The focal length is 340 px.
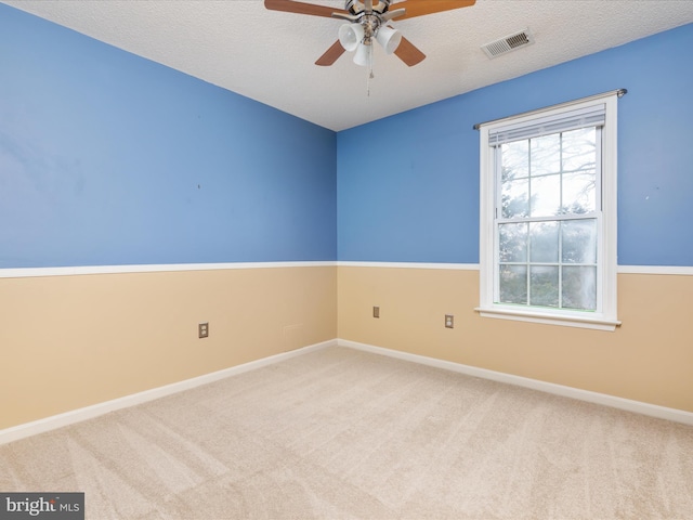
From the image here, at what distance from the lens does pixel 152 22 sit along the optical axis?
2158mm

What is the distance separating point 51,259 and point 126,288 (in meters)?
0.47

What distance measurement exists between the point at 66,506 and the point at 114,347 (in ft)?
3.70

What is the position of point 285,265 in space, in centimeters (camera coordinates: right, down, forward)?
(-65, 6, 357)

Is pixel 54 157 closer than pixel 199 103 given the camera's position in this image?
Yes

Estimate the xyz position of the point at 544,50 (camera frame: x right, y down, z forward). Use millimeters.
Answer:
(1436, -1522, 2453)

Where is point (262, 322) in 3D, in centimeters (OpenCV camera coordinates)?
(-83, 62, 336)

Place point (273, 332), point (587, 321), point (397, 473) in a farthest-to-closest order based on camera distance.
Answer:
point (273, 332) → point (587, 321) → point (397, 473)

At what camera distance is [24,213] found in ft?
6.74

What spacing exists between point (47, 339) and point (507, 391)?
3293 mm

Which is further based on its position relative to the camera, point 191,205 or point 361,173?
point 361,173

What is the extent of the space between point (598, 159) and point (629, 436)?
1905 millimetres

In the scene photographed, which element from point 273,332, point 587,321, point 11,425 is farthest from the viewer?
point 273,332

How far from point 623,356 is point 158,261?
11.6ft

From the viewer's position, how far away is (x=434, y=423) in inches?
86.9

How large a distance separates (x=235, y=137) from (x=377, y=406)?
2.62 m

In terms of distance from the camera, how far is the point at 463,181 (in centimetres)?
316

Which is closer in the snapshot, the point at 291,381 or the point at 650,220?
the point at 650,220

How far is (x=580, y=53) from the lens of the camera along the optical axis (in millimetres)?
2500

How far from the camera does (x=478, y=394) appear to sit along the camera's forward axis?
8.70 feet

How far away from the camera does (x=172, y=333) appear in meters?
2.72

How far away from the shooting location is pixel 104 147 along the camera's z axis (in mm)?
2359

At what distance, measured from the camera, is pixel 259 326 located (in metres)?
3.33
